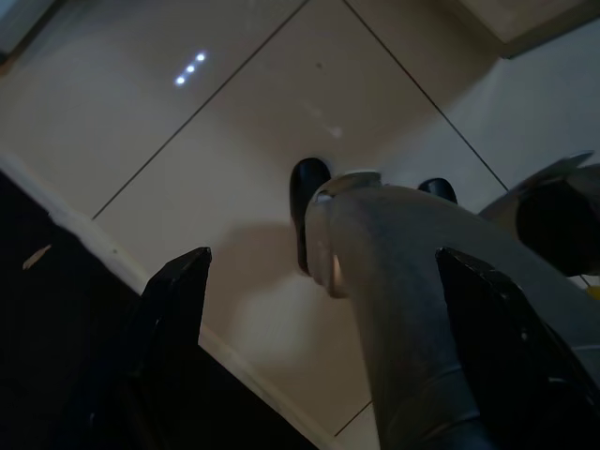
Along the camera's viewing axis, the spot at pixel [183, 291] is 89 mm out.
Between the spot at pixel [573, 364] and the spot at pixel [279, 77], the one more in the foreground is the spot at pixel [573, 364].
The distance between the lens and the spot at pixel [392, 160] is 643 mm.
The camera sees the spot at pixel [46, 25] at a depth of 584 mm.
From the viewpoint of this photo, the spot at pixel [238, 327] is 662 mm away.
